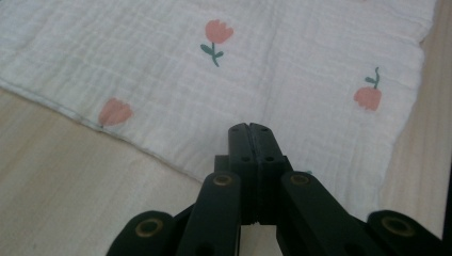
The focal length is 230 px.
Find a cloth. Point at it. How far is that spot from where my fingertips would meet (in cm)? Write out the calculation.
Where the fingertips would meet: pixel (245, 143), depth: about 11.4 cm
Cloth: pixel (162, 72), depth: about 12.8 cm
Forward = object depth - fingertip depth = 12.8 - 11.4 = 1.4 cm
Right of the fingertips: about -4.5 cm
Down from the fingertips: about -3.9 cm
Distance = sqrt(forward^2 + right^2 + down^2) = sqrt(1.4^2 + (-4.5)^2 + (-3.9)^2) = 6.1 cm
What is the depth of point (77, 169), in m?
0.107
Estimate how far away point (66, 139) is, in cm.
11.0
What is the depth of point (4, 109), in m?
0.112
